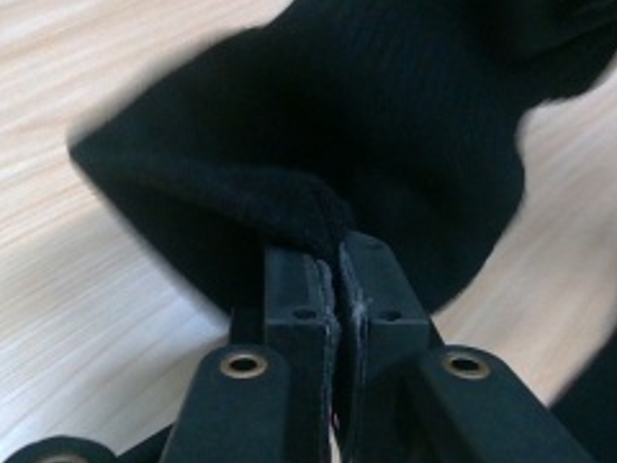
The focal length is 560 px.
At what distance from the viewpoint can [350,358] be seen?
0.082 m

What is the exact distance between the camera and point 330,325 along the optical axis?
0.082m

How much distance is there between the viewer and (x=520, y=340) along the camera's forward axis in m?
0.197

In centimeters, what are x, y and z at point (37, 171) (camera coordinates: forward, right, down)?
(20.3, -10.1, -2.3)

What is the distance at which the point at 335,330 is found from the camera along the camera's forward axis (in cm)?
8.4

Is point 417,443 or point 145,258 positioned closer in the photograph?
point 417,443

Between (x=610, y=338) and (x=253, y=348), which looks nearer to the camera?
(x=253, y=348)

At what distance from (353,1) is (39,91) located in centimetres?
16.1

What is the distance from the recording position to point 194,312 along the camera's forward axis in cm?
17.9

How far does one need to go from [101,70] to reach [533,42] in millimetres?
191

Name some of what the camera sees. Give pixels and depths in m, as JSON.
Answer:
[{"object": "sock", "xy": [368, 117], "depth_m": 0.131}]

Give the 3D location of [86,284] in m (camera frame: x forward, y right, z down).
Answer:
(0.177, -0.073, 0.017)

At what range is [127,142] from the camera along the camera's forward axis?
0.369 ft

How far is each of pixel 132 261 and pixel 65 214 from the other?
1.24 inches

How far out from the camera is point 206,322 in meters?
0.177

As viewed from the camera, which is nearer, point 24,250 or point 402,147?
point 402,147

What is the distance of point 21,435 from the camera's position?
144mm

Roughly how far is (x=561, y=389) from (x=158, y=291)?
0.451 feet
